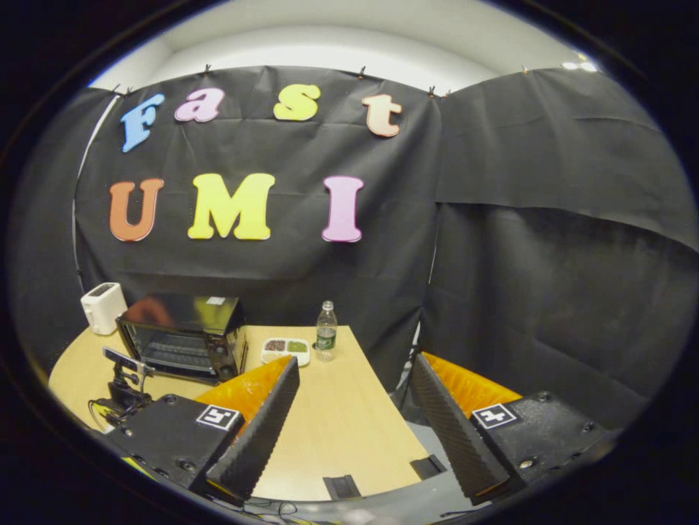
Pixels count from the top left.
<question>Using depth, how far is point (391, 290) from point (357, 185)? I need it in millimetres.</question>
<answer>526 millimetres</answer>
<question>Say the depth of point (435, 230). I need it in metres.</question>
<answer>1.006 metres</answer>
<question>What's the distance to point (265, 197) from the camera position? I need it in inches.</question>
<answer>33.5 inches</answer>
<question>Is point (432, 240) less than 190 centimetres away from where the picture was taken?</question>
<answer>yes</answer>
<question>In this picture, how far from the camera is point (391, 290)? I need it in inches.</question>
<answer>40.1 inches</answer>
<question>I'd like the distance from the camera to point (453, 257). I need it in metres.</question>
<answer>0.886 metres</answer>
